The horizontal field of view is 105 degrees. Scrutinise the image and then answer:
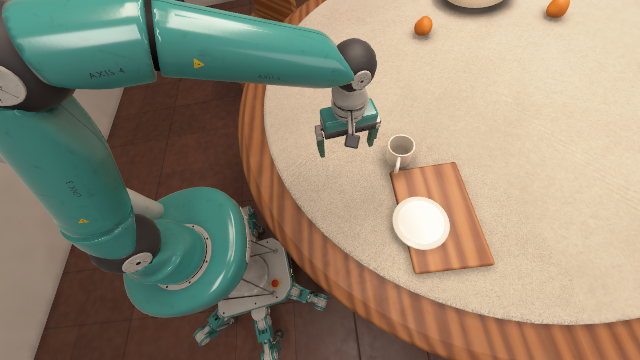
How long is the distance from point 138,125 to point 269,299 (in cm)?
190.8

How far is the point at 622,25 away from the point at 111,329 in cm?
274.3

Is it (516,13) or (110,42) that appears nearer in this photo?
(110,42)

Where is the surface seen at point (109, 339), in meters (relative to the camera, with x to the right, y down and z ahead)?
(-1.190, 0.901, 1.409)

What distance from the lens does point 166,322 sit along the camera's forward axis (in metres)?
1.407

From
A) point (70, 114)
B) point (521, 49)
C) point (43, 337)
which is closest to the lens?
point (70, 114)

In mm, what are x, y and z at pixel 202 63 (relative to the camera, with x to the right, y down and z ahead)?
(-133, -132, 282)

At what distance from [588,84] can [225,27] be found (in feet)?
3.708

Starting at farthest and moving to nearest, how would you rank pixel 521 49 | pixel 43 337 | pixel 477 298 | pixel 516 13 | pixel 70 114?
pixel 43 337, pixel 516 13, pixel 521 49, pixel 477 298, pixel 70 114

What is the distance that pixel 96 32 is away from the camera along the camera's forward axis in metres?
0.231

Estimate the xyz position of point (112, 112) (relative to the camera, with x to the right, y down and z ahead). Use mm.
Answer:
(-1807, -588, 2171)

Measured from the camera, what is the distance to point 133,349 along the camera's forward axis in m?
1.370

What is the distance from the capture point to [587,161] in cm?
71.1

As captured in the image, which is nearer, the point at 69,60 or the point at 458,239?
the point at 69,60

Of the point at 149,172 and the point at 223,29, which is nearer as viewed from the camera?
the point at 223,29

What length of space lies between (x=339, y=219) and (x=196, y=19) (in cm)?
58.4

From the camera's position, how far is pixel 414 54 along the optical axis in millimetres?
975

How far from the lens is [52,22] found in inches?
8.73

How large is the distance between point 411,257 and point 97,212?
25.92 inches

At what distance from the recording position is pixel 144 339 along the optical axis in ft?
4.542

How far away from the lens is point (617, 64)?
0.833 metres

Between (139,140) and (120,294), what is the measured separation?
45.94 inches

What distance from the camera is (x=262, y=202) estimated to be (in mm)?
814
